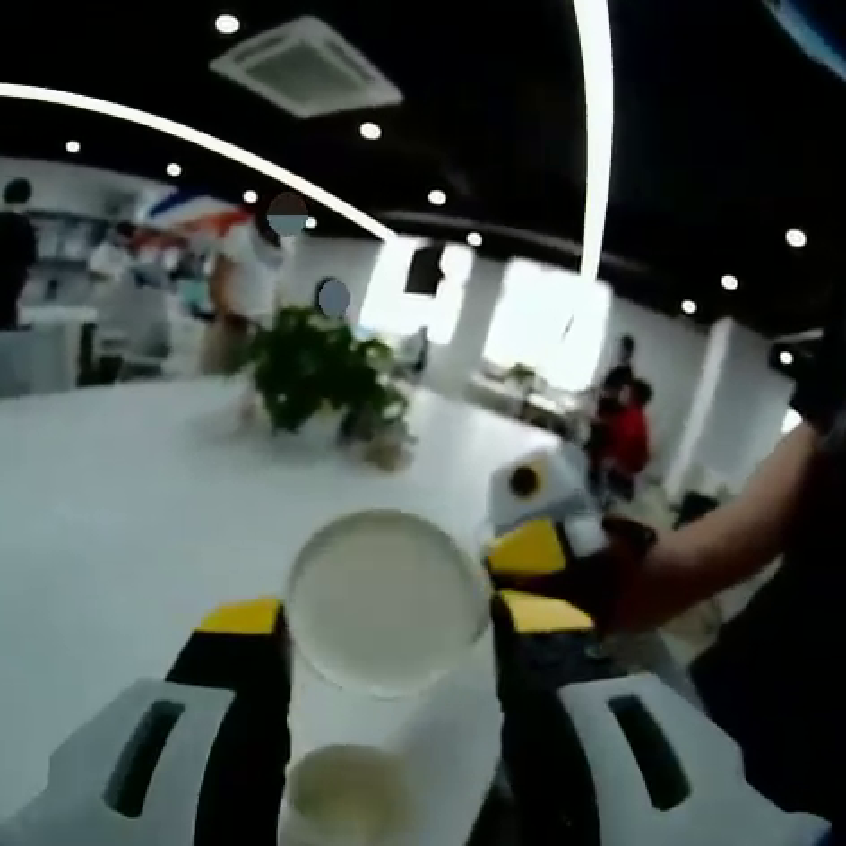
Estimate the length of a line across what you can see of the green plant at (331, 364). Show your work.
Actual span ≈ 30.6 cm
Opposite edges: (257, 389), (388, 347)
Apparent span = sqrt((388 - 257)^2 + (389 - 347)^2) = 138 px
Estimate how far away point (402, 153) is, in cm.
322.0
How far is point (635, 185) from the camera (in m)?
2.289
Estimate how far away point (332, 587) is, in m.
0.108
